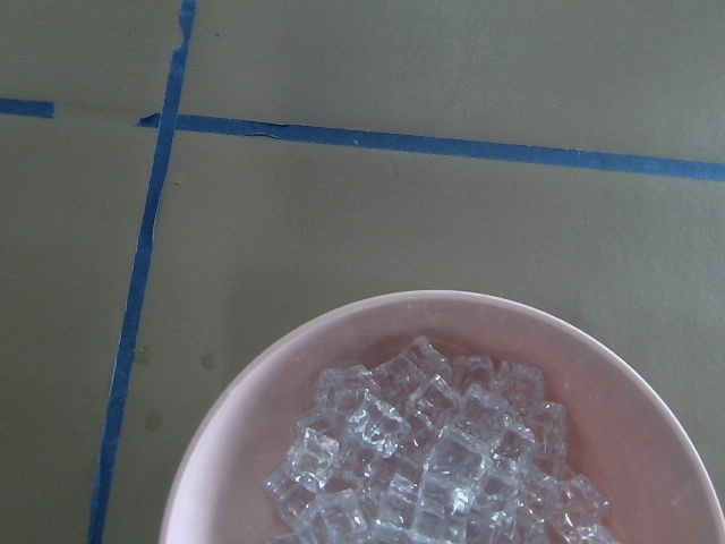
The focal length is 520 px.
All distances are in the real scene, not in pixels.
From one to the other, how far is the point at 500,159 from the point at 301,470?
0.657 feet

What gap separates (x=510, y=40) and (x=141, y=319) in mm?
272

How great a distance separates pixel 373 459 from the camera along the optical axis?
0.241m

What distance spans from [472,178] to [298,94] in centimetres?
11.6

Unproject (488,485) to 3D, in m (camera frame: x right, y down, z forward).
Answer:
(0.056, 0.097, 0.236)

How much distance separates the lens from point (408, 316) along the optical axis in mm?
216

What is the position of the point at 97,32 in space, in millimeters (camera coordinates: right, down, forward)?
(-166, -149, 327)

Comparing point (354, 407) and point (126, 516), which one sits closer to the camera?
point (354, 407)

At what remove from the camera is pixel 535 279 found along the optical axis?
0.966 ft

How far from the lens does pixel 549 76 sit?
309 mm

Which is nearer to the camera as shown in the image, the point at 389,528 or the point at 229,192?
the point at 389,528

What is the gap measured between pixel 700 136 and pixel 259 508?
1.026 ft

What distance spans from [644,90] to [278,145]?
0.711ft

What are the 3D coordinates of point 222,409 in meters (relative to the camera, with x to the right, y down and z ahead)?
(-0.053, 0.052, 0.197)

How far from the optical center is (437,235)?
0.300m

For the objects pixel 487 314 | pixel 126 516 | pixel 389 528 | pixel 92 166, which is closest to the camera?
pixel 487 314

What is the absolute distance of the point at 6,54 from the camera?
0.328m

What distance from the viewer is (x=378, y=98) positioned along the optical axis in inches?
12.28

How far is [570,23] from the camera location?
0.312 m

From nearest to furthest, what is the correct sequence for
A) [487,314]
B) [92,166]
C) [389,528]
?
[487,314]
[389,528]
[92,166]

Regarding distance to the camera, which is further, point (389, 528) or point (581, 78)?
point (581, 78)

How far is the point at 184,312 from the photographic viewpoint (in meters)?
0.301

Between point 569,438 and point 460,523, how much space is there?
65mm
